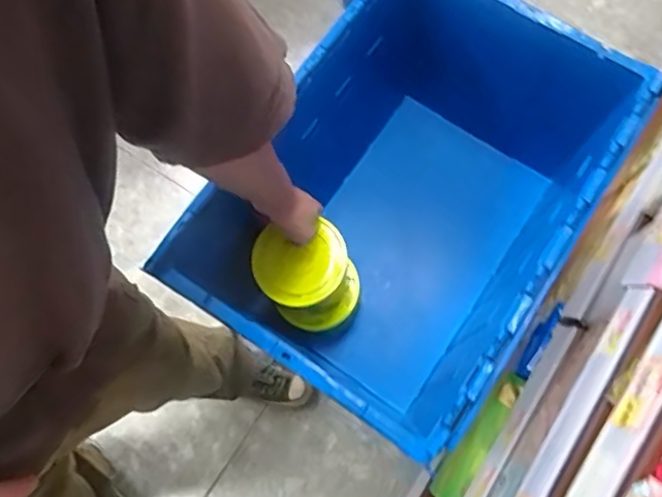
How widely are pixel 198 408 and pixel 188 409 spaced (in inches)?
1.04

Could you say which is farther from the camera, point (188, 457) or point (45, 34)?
point (188, 457)

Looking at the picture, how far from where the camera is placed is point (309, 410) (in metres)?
1.51

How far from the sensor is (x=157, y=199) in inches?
67.87

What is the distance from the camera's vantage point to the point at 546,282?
2.315 feet

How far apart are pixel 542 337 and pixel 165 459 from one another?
995 millimetres

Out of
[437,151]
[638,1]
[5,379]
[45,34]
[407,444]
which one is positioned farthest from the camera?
[638,1]

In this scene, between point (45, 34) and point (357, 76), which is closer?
point (45, 34)

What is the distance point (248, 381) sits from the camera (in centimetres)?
147.3

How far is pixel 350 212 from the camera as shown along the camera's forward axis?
1.15 m

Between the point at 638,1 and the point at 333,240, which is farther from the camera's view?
the point at 638,1

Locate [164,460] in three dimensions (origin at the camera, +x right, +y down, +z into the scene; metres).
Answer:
(-0.417, 0.536, 1.519)

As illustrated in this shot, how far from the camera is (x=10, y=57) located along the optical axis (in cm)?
28.0

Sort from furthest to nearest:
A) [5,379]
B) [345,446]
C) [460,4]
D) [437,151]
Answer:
[345,446] → [437,151] → [460,4] → [5,379]

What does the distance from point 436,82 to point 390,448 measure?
89.2 cm

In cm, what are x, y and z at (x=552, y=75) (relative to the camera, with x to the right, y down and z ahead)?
(33.1, -25.8, 85.2)

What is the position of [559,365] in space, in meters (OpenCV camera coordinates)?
(0.398, 0.203, 0.992)

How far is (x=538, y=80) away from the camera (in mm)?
869

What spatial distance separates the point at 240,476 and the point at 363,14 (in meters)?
1.16

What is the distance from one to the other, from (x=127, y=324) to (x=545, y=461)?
50.7 centimetres

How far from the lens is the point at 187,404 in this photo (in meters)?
1.55

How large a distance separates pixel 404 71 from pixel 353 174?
0.818 feet

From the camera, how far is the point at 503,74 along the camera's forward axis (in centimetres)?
89.8
